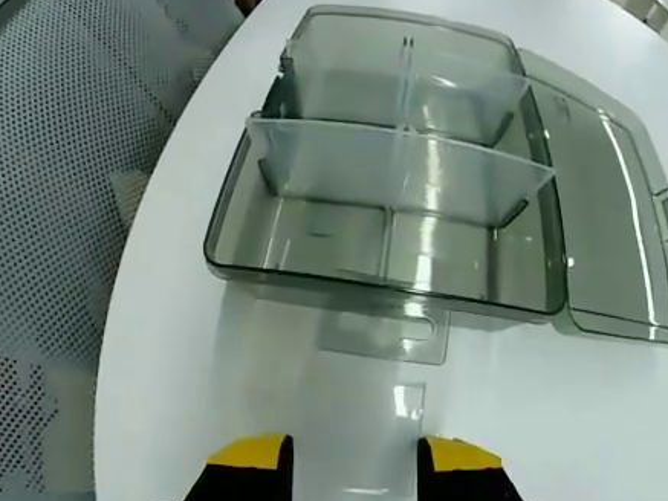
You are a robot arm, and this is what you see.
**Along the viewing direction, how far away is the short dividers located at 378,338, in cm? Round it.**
9 centimetres

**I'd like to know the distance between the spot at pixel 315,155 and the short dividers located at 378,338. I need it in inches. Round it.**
3 inches

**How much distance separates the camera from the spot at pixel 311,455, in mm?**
109 millimetres

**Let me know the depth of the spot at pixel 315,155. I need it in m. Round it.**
0.12 metres

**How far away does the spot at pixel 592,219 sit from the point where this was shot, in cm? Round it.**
12 centimetres

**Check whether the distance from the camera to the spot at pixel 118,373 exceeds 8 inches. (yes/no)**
no

